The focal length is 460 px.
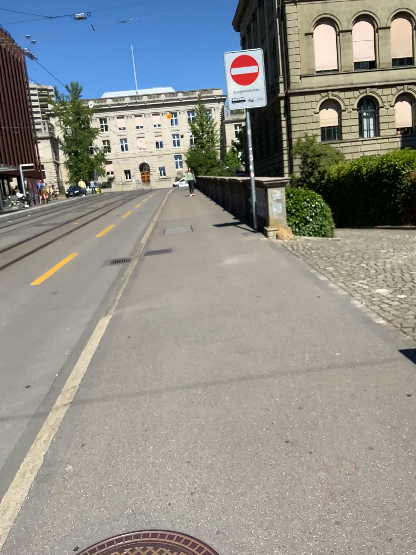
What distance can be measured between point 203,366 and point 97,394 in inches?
29.8

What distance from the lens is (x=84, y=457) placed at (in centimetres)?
241

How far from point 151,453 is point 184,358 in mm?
1189

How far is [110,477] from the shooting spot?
223 centimetres

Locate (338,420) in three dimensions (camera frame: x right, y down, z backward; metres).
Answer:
(0.68, 0.77, -2.46)

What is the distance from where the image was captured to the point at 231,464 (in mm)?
2211

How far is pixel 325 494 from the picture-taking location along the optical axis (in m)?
1.94

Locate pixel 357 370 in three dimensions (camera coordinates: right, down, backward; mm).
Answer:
(973, 620, -3039)

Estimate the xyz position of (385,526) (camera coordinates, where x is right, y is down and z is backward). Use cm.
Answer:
(67, 94, -175)

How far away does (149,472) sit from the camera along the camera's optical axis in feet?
7.30

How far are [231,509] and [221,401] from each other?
91cm

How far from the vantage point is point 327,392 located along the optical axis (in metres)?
2.77

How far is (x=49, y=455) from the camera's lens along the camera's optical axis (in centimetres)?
249

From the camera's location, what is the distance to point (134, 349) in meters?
3.80

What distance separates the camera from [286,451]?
2.26 metres

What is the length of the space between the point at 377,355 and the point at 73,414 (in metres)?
2.06
